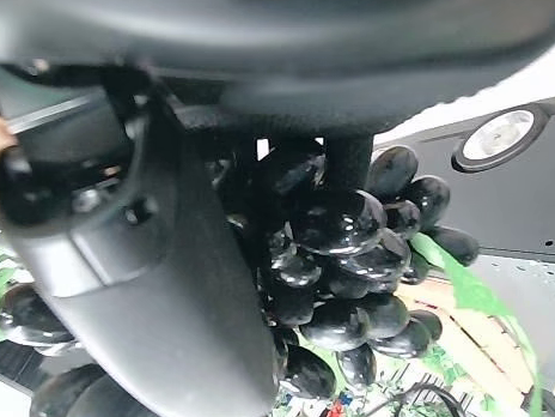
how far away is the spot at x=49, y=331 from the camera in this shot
3.7 in.

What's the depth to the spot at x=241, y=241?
4.2 in.

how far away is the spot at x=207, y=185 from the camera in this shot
2.9 in.

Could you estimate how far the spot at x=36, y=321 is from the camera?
3.6 in.

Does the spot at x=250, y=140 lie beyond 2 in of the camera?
Yep.

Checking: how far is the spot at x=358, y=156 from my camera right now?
4.5 in.

